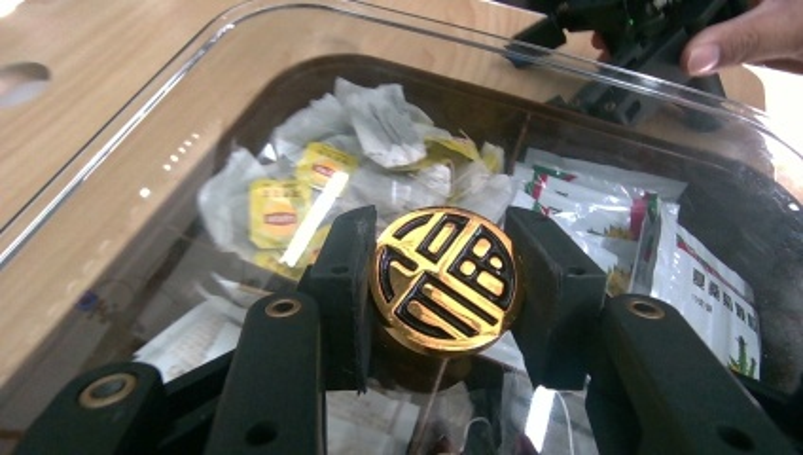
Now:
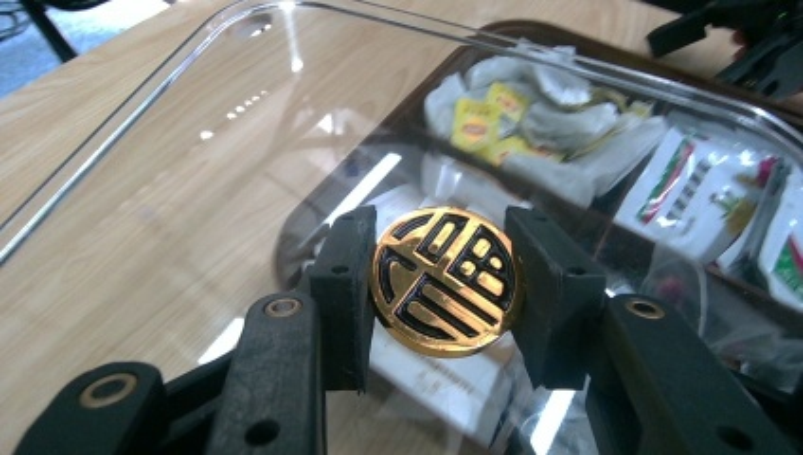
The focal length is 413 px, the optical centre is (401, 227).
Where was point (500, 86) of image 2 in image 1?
[318, 146]
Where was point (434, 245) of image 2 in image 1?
moved
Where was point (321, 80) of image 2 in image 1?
[111, 154]
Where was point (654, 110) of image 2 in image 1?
[505, 156]
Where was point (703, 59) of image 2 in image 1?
[570, 64]
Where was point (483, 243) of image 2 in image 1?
moved
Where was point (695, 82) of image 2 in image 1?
[553, 113]
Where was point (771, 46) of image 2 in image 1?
[625, 58]
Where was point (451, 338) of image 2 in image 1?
moved
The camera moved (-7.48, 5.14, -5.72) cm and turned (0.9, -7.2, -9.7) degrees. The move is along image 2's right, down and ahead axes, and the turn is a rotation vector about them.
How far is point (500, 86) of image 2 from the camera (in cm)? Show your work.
In image 1: (318, 146)
Lens distortion: small
With the camera's turn undone = (318, 146) rotated by (-0.9, 7.2, 9.7) degrees = (385, 146)
Parallax in x = 385 − 500 = -115 px
Pixels from centre = 385 − 401 = -16 px
Depth = (focal length × move right − pixels from centre × move ahead) / parallax = (413 × (-7.48) − (-16) × (-5.72)) / (-115) = (-3089.24 − 91.52) / (-115) = -3180.76 / (-115) = 27.7 cm
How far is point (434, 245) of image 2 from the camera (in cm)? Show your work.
In image 1: it moved, so can't triangulate
Depth ≈ 10.0 cm
